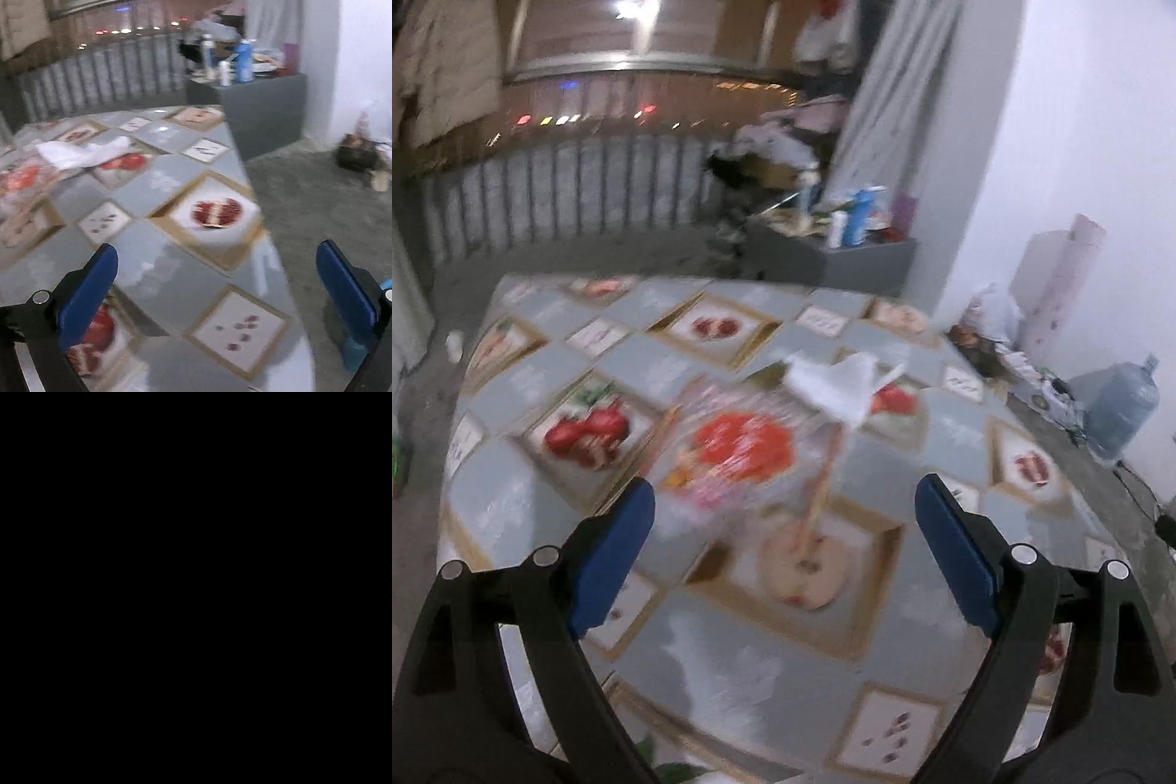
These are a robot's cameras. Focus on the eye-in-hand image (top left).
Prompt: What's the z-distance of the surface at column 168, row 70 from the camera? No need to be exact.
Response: Roughly 87 inches from the viewpoint.

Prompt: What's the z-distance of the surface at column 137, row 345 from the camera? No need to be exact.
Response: Roughly 7 inches from the viewpoint.

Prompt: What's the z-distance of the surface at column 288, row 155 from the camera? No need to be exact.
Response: Roughly 49 inches from the viewpoint.

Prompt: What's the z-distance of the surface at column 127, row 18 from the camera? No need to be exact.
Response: Roughly 71 inches from the viewpoint.

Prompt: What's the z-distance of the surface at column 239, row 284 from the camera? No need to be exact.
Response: Roughly 9 inches from the viewpoint.

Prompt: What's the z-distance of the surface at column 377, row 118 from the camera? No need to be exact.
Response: Roughly 42 inches from the viewpoint.

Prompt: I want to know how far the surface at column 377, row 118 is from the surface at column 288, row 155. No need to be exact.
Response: Roughly 24 inches.

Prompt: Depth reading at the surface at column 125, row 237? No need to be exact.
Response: The camera is 11 inches from the surface at column 125, row 237.

